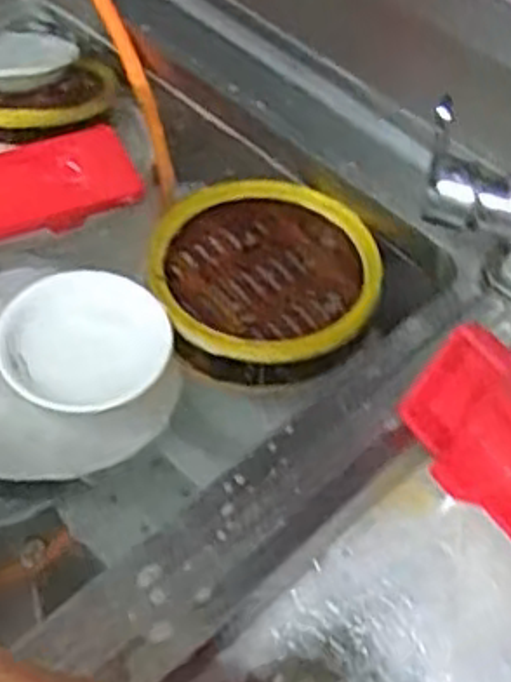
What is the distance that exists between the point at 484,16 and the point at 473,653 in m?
0.416

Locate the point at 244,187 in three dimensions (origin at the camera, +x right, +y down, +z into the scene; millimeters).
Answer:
(-9, -118, 765)

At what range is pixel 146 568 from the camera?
0.537m

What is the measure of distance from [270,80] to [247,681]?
44.3 centimetres

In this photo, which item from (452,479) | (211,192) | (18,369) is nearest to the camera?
(452,479)

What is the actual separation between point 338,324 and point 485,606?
20.2 centimetres

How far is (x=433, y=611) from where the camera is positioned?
592 mm

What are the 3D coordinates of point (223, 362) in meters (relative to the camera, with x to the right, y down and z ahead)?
(-0.022, 0.014, 0.673)

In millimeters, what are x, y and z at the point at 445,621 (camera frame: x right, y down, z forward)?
(109, 161, 588)

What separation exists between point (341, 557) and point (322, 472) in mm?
67

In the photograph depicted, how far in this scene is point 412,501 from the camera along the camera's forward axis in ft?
2.078

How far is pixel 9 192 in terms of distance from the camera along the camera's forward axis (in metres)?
0.735

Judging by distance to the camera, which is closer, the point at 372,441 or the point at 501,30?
the point at 372,441

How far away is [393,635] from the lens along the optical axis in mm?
584

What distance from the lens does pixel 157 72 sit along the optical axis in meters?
0.823

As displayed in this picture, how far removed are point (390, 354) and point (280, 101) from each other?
245mm

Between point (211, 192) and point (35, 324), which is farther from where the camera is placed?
point (211, 192)

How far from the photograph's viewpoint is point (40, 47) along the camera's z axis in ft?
2.858

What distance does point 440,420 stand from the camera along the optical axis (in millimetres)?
581

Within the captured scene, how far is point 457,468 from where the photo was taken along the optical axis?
550mm

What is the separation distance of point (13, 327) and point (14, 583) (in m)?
0.166

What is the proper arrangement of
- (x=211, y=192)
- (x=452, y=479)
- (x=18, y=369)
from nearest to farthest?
1. (x=452, y=479)
2. (x=18, y=369)
3. (x=211, y=192)

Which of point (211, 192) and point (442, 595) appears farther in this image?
point (211, 192)
